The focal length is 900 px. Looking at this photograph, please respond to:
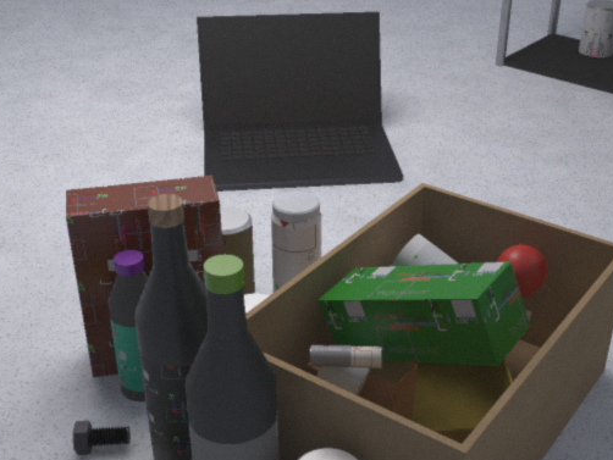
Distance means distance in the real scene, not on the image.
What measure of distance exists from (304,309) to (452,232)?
0.248 meters

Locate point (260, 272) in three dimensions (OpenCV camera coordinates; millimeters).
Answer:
(-63, 59, 1235)

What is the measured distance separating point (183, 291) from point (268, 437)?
0.152 meters

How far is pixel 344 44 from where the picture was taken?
1610 millimetres

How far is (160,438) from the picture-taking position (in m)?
0.880

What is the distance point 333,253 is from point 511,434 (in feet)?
0.899

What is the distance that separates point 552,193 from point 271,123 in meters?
0.512

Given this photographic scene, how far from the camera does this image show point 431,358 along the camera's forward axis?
0.864 metres

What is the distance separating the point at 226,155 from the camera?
152.6 cm

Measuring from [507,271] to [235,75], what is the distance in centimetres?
88.3

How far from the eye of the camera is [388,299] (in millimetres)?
863

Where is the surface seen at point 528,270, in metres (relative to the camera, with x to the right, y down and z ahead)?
(0.241, 0.044, 0.971)

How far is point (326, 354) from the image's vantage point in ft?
2.887

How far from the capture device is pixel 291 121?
1.624 meters

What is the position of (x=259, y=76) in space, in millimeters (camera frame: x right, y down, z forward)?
(-83, -272, 1606)

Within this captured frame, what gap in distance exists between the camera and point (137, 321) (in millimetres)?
824

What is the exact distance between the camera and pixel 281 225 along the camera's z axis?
42.52 inches
